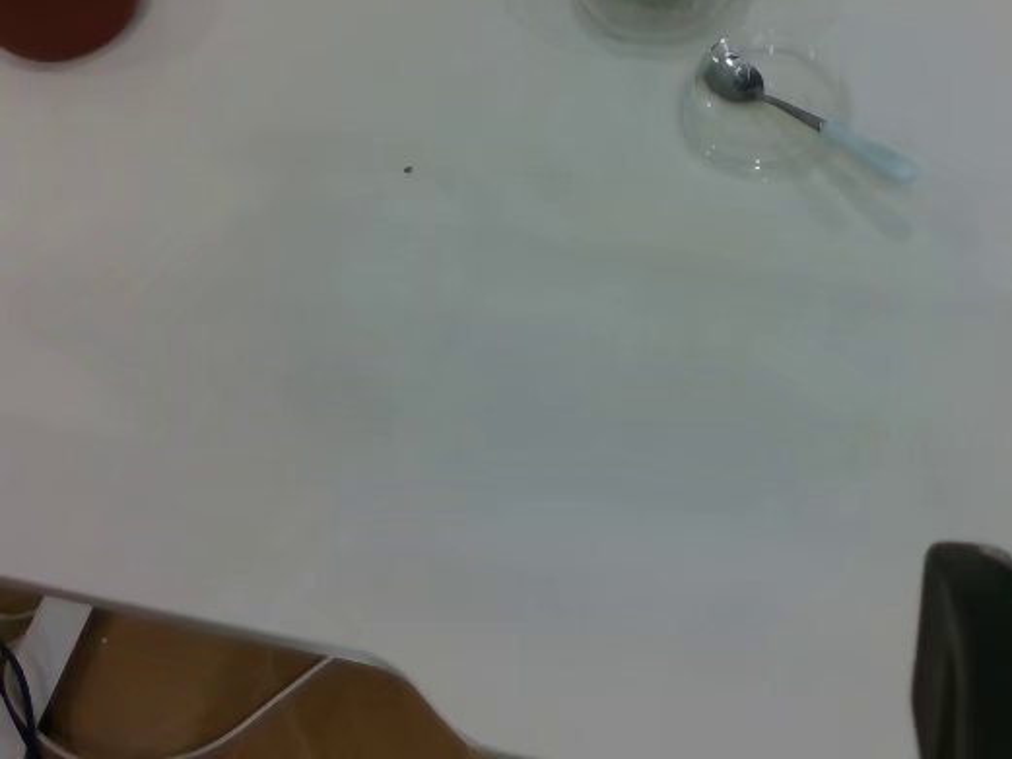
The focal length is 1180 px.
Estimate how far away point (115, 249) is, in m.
0.583
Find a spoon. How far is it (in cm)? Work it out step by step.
Pixel: (731, 78)
Edges: (706, 58), (897, 181)
Apparent span = √((897 - 706)² + (181 - 58)²) = 227 px
Real span ≈ 11.7 cm
Distance = focal length × real span / apparent span = 1180 × 11.7 / 227 = 60.8 cm
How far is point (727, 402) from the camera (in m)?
0.509
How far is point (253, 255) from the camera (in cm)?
57.3
